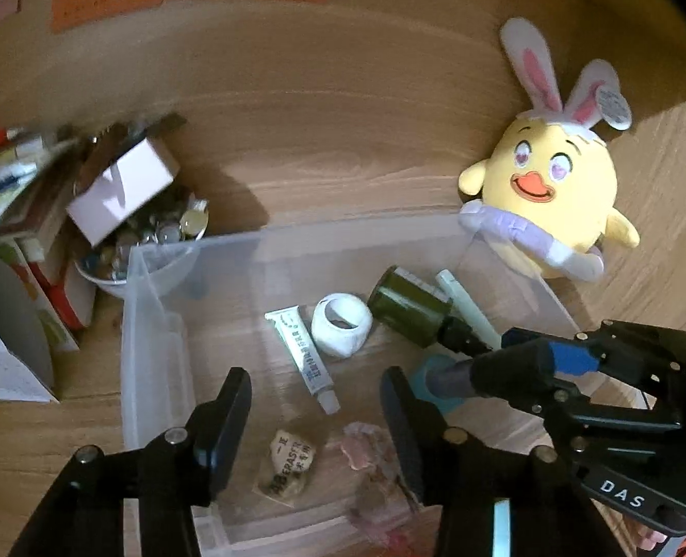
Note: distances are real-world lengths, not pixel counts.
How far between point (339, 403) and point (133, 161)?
0.649 feet

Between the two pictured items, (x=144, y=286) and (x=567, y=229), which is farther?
(x=567, y=229)

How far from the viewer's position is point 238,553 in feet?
0.372

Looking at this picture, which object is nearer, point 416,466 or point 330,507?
point 416,466

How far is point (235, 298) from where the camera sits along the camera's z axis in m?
0.201

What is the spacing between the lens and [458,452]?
69 mm

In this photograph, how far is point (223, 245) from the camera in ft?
0.545

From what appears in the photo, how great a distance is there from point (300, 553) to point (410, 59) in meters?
0.368

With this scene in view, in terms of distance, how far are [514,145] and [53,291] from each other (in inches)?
16.13

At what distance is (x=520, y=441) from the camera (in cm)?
18.5

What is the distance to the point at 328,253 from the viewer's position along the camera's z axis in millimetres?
205

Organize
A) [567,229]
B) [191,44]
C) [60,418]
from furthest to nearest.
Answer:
[567,229]
[191,44]
[60,418]

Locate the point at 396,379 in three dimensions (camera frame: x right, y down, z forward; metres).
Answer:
(0.020, 0.036, 0.110)

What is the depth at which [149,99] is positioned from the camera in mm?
177

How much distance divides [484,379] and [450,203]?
28.6cm

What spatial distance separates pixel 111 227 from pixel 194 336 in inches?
3.72

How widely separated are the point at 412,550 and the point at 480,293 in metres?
0.207

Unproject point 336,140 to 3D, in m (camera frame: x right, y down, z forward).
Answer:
(-0.005, -0.125, 0.269)

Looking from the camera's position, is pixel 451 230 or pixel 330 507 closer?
pixel 330 507

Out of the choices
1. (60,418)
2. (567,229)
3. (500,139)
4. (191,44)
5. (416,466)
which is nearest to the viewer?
(416,466)

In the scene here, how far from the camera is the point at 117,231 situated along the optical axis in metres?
0.167

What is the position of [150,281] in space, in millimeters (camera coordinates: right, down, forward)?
(-109, 1, 157)

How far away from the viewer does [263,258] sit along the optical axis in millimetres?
186
